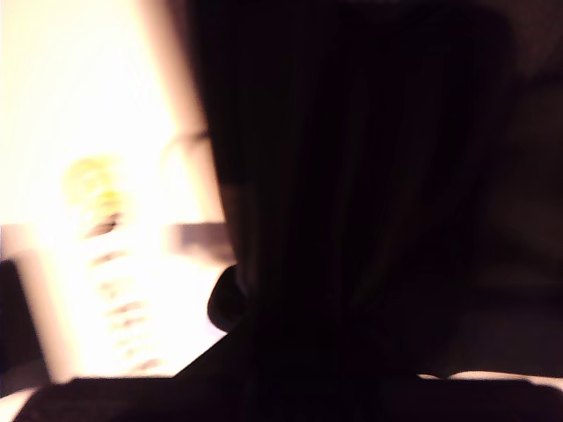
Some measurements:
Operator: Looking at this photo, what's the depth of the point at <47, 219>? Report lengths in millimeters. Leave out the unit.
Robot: 257
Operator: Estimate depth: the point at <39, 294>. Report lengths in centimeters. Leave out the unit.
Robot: 26.2
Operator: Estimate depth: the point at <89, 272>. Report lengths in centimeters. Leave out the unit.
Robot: 25.2
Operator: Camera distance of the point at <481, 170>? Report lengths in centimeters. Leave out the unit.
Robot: 20.8
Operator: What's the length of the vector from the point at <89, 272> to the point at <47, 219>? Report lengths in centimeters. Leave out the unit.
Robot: 4.4
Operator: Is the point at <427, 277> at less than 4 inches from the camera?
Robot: No
